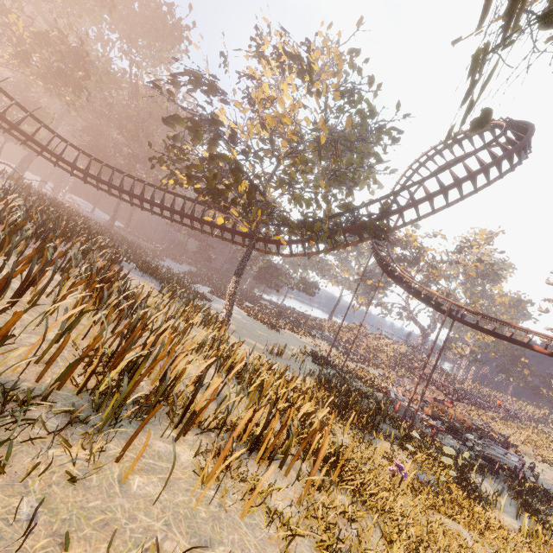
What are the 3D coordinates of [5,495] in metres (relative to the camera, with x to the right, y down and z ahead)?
(-2.33, 1.88, 2.38)

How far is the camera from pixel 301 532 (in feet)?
13.6

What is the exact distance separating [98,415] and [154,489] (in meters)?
1.40

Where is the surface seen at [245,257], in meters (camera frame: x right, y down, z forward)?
(-2.19, -1.39, 19.78)

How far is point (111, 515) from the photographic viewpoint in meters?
2.78

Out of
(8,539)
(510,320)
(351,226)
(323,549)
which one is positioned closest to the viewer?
(8,539)

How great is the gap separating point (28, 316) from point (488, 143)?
75.3 feet

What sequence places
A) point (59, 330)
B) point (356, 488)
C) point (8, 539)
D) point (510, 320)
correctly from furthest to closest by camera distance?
point (510, 320) → point (356, 488) → point (59, 330) → point (8, 539)

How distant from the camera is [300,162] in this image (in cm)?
1514

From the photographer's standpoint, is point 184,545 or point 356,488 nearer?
point 184,545

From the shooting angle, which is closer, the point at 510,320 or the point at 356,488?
the point at 356,488

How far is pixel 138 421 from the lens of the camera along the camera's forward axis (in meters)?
4.48

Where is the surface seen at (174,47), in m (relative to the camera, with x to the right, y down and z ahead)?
(-18.13, -40.63, 48.97)

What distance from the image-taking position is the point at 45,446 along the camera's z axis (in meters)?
3.04

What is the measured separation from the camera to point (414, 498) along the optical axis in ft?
32.0

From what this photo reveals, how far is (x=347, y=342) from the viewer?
59750 millimetres

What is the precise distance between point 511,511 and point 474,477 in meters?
2.18

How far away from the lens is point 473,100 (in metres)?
3.26

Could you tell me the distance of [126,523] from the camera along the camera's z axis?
2797mm

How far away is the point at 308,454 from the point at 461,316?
1711 centimetres

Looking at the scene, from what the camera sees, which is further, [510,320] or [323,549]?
[510,320]

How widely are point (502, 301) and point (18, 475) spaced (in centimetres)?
9568

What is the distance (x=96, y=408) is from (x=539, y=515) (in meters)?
24.1
